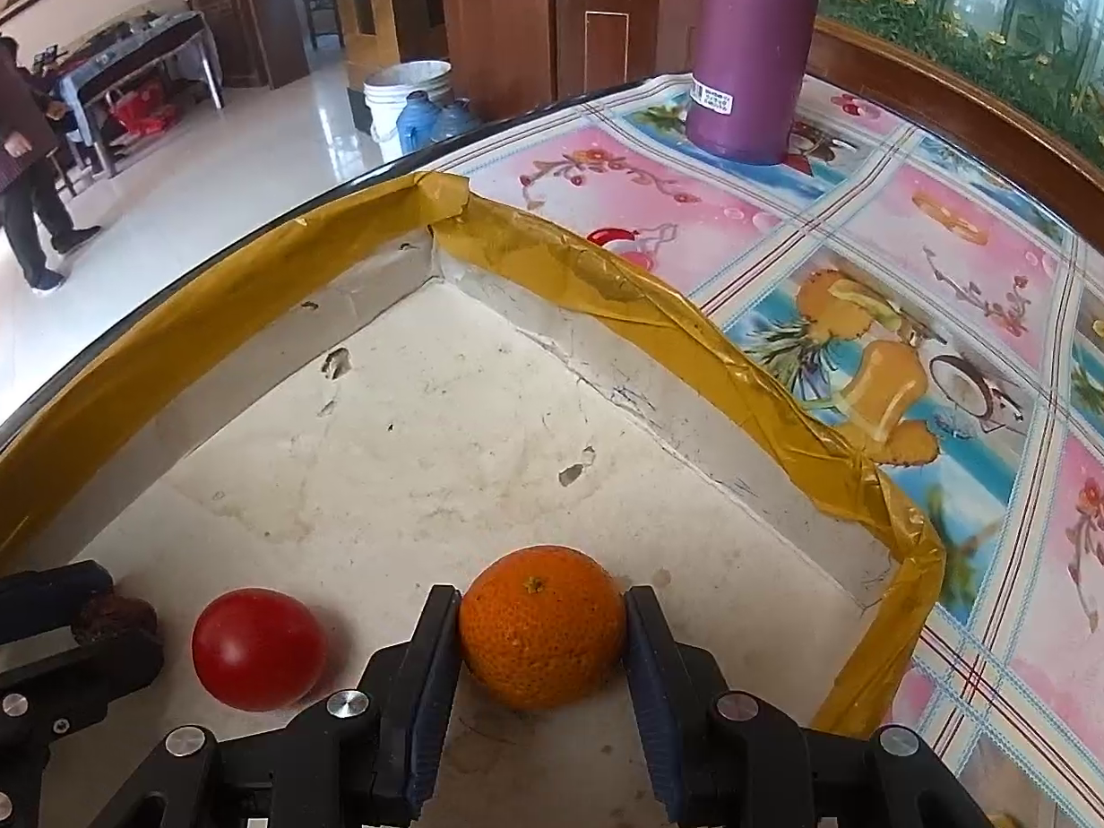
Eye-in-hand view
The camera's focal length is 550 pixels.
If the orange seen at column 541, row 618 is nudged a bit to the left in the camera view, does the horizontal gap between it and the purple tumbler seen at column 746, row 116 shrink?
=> no
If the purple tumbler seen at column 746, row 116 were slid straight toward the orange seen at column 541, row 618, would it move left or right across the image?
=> left
